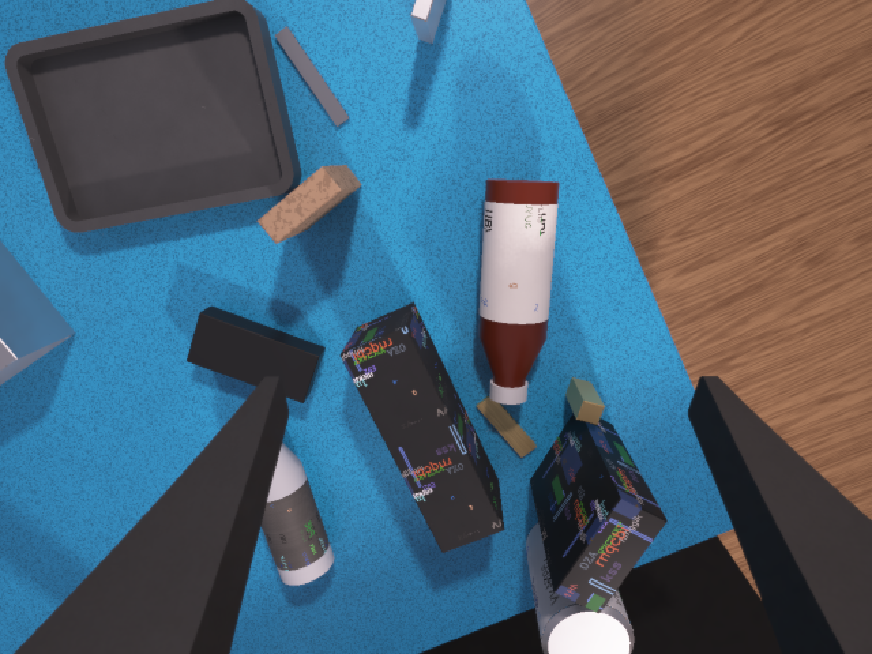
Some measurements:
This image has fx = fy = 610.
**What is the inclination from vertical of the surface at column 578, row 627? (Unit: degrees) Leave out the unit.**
90

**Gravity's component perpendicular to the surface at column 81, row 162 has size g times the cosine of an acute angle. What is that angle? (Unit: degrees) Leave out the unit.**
0

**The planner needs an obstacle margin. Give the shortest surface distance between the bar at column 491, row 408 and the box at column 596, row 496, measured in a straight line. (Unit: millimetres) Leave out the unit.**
12

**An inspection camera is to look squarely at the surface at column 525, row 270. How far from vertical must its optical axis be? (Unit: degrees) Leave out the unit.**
8

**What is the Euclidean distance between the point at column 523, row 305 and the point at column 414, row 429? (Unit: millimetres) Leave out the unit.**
120

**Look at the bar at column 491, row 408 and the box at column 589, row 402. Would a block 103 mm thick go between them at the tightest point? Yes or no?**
No

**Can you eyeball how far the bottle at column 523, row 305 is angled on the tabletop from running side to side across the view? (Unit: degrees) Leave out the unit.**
88

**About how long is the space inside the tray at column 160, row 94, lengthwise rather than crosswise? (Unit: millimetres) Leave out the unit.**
173

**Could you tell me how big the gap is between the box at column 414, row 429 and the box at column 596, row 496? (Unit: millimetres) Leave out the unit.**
27

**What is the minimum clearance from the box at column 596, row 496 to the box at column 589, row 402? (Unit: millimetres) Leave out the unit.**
7

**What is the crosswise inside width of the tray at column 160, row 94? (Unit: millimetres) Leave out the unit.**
120

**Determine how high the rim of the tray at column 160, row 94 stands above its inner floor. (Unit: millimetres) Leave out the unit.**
15

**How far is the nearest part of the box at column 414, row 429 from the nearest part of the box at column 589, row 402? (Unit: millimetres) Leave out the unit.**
83

